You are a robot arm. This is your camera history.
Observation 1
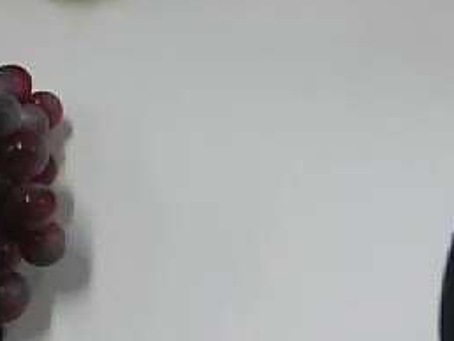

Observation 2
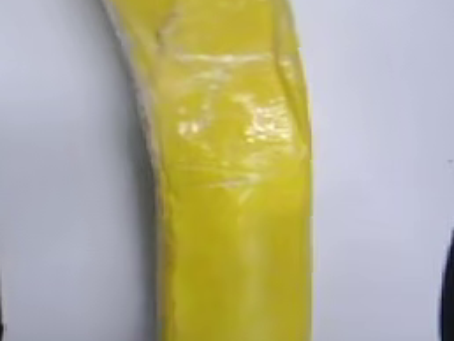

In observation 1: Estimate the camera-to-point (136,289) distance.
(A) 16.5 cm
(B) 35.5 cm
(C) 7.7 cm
B

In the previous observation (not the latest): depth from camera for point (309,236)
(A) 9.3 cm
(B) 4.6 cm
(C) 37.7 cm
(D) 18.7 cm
C

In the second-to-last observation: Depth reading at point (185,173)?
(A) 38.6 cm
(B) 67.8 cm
A

